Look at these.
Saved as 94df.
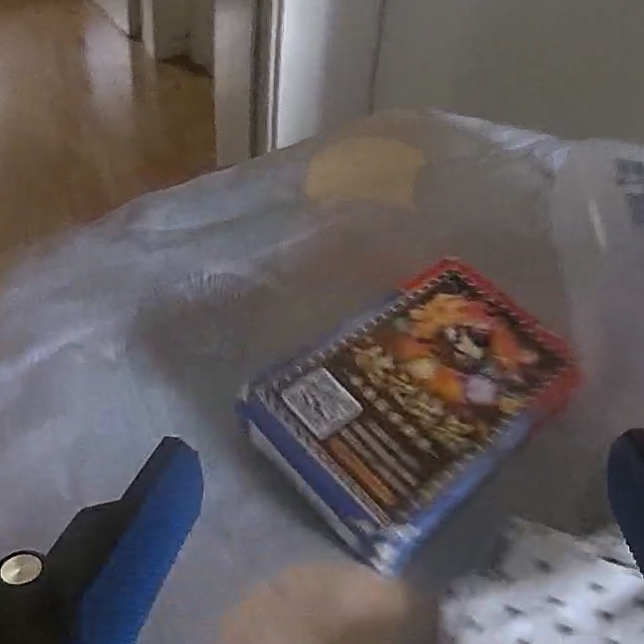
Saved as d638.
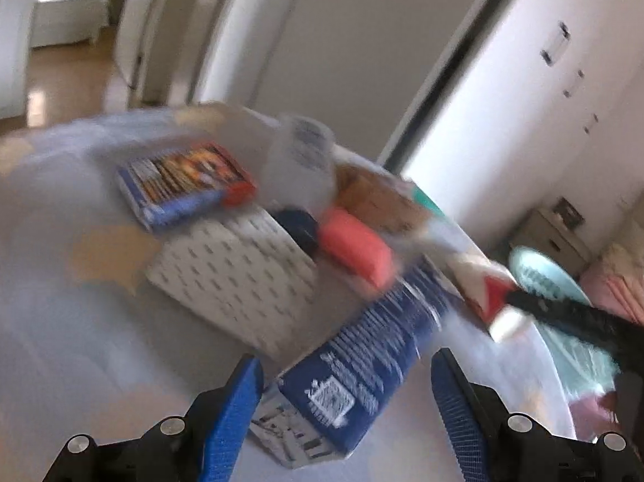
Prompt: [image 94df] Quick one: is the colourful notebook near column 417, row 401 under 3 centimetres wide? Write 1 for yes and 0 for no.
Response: 0

